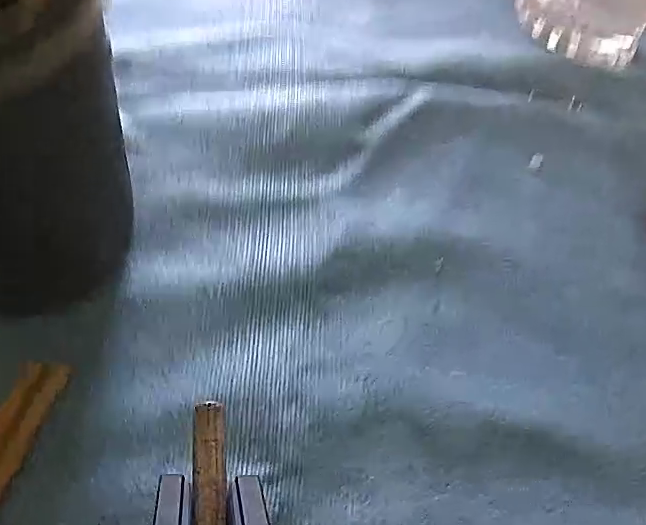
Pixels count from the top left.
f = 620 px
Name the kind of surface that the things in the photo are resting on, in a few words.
A wrinkled, shiny blue-grey sheet
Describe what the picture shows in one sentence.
A gripper holds a thin brown stick over a blue-grey covering, with a large dark object at the left, another brown strip at the lower left and a shiny ridged object at the top right.
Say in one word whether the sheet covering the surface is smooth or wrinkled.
Wrinkled
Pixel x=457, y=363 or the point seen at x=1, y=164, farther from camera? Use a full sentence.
Looking at pixel x=457, y=363 and the point seen at x=1, y=164, the one further back is pixel x=457, y=363.
